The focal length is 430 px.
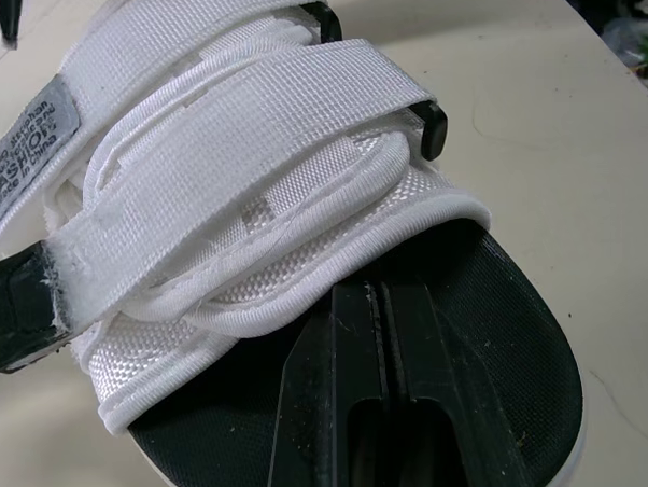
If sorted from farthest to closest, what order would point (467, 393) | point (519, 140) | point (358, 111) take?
point (519, 140), point (358, 111), point (467, 393)

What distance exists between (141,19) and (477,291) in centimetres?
9.9

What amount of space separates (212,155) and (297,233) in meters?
0.024

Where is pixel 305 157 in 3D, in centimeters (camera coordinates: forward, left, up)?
(8.0, 0.4, 1.6)

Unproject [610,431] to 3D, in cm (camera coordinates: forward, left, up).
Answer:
(9.1, -6.3, -4.1)

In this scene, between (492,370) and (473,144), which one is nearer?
(492,370)

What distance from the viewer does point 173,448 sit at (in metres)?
0.092

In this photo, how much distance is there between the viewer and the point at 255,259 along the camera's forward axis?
80mm

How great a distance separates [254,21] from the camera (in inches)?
3.86

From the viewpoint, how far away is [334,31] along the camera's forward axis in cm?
11.8

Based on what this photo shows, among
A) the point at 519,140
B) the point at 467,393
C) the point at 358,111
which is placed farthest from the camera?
the point at 519,140

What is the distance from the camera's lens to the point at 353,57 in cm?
9.4

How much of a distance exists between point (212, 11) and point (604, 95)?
15.7cm

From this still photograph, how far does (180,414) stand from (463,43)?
0.218 metres

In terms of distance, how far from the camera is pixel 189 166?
8.5 cm

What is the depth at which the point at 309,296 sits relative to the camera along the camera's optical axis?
0.074 meters

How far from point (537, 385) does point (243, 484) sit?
63 millimetres

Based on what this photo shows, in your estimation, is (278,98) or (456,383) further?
(278,98)

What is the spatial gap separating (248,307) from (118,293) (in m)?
0.027

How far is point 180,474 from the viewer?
3.54 inches

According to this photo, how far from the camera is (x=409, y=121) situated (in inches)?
3.61

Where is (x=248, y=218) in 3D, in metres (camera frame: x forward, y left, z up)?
(0.081, 0.014, 0.005)

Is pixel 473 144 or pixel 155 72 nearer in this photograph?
pixel 155 72
